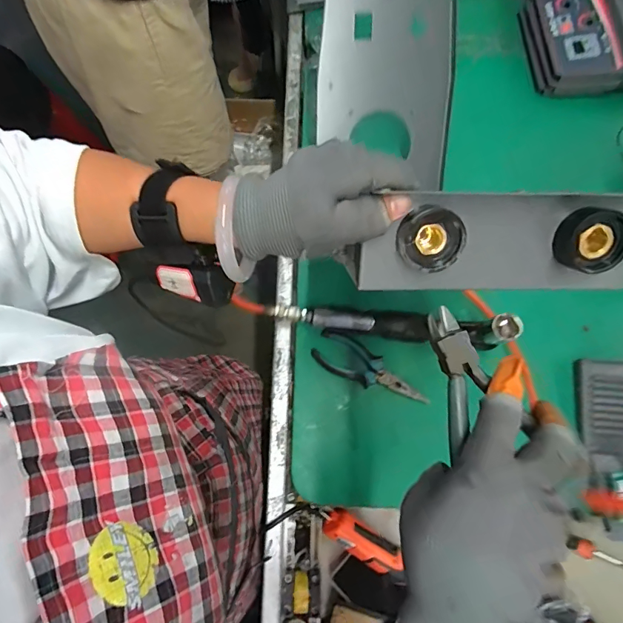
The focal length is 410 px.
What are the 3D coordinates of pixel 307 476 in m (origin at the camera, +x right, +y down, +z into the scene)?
(-0.007, 0.217, 0.534)

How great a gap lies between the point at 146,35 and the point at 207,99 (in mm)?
151

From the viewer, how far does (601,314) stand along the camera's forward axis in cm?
60.6

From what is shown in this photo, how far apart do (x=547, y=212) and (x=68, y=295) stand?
357 millimetres

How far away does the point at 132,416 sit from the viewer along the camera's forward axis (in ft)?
0.767

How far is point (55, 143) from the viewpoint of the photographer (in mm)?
286

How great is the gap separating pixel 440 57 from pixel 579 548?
70.2 cm

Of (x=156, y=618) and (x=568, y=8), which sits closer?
(x=156, y=618)

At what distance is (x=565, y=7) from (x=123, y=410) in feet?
2.765

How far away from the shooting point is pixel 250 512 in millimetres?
390

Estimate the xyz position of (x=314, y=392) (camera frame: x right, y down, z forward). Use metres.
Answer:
(0.002, 0.112, 0.565)

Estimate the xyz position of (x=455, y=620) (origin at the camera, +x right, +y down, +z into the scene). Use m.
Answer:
(0.064, 0.139, 0.184)

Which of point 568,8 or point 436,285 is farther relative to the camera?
point 568,8

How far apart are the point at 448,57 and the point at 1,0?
6.352 feet

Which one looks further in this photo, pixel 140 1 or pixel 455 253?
pixel 140 1

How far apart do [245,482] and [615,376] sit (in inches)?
19.98

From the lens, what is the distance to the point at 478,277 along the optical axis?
278mm

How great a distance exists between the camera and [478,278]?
279mm

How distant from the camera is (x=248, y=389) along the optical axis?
25.17 inches

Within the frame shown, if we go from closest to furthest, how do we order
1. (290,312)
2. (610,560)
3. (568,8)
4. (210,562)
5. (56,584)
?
(56,584) → (210,562) → (290,312) → (610,560) → (568,8)

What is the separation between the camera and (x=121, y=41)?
0.618 metres

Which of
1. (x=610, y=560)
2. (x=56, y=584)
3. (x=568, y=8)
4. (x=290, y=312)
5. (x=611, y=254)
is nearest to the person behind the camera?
(x=56, y=584)

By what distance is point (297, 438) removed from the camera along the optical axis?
545 millimetres
